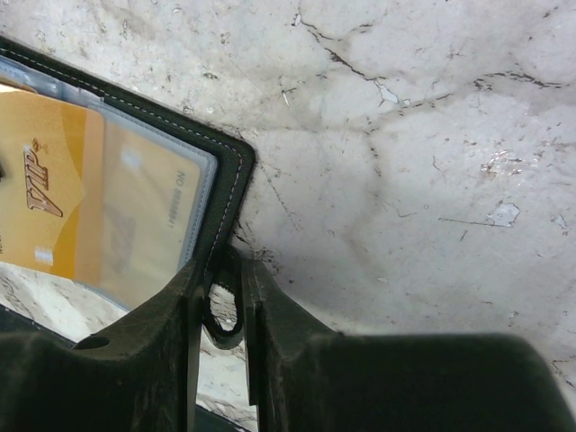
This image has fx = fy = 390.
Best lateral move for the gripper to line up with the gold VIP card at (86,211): left.
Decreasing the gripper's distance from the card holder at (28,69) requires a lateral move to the left.
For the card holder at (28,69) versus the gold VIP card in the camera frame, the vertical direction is up.
